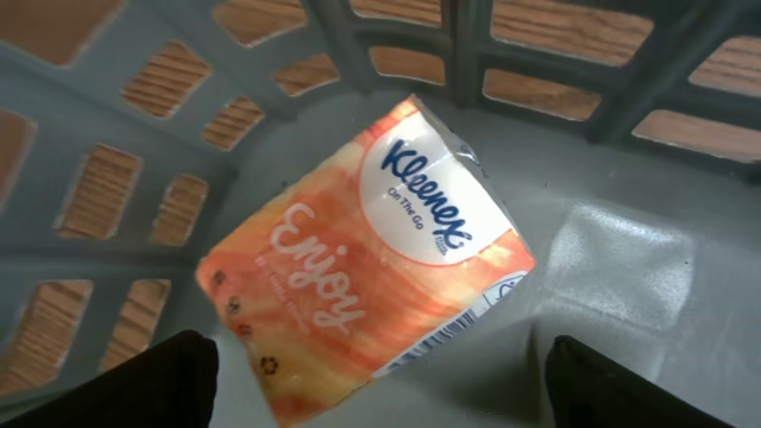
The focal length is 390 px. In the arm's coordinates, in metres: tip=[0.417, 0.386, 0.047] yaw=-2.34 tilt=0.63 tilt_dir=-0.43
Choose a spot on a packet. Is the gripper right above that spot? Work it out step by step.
Packet: at (376, 257)
Where the gripper would land: (378, 351)
Offset right in the picture ~ 0.001 m
Offset up in the picture ~ 0.023 m
Picture right, in the arm's axes = (cos(yaw), sin(yaw)) = (cos(-2.34), sin(-2.34)) = (-0.696, -0.718)
Picture up, in the arm's axes = (-sin(yaw), cos(yaw)) = (0.718, -0.696)
Move = offset right * picture right + offset up * picture up = 0.001 * (-0.696, -0.718) + 0.023 * (0.718, -0.696) = (0.016, -0.017) m
Target = tip + move = (0.417, 0.386) + (0.016, -0.017) = (0.433, 0.369) m
Length of the move = sqrt(0.016**2 + (-0.017)**2) = 0.023 m
Lined up (within 0.02 m)? 0.023 >= 0.02, so no
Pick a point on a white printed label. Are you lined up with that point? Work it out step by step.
White printed label: at (434, 215)
Where the gripper would land: (378, 351)
Offset right in the picture ~ 0.015 m
Offset up in the picture ~ 0.033 m
Picture right, in the arm's axes = (cos(yaw), sin(yaw)) = (cos(-2.34), sin(-2.34)) = (-0.696, -0.718)
Picture up, in the arm's axes = (-sin(yaw), cos(yaw)) = (0.718, -0.696)
Move = offset right * picture right + offset up * picture up = 0.015 * (-0.696, -0.718) + 0.033 * (0.718, -0.696) = (0.013, -0.034) m
Target = tip + move = (0.417, 0.386) + (0.013, -0.034) = (0.430, 0.352) m
Length of the move = sqrt(0.013**2 + (-0.034)**2) = 0.036 m
Lined up (within 0.02 m)? 0.036 >= 0.02, so no
